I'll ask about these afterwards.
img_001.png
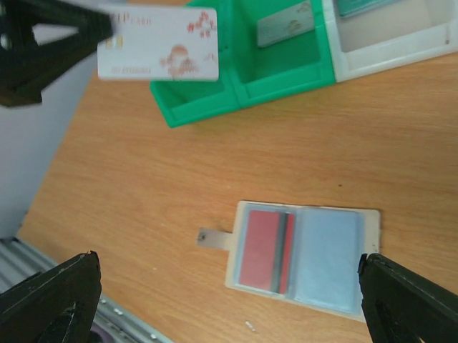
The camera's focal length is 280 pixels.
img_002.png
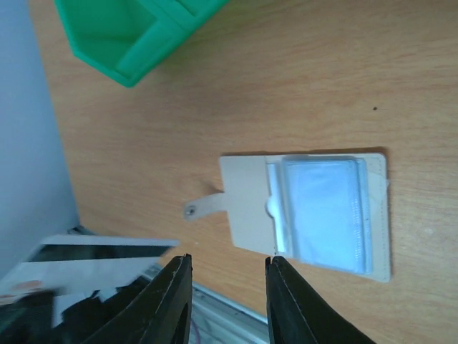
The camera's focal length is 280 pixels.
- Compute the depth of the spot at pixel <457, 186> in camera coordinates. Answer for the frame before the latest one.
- 10.2 inches.
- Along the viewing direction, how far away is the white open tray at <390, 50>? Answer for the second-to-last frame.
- 11.4 inches.
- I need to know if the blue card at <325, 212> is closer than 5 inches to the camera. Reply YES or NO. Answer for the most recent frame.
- NO.
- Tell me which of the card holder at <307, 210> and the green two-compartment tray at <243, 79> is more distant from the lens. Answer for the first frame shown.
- The green two-compartment tray.
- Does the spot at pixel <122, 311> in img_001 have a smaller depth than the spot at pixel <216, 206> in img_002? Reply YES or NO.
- NO.
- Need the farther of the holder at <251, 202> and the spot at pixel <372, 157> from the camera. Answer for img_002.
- The holder at <251, 202>.
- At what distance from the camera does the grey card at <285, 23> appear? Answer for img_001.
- 16.2 inches.
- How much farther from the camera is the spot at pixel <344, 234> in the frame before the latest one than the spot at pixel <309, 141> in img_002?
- 1.9 inches.
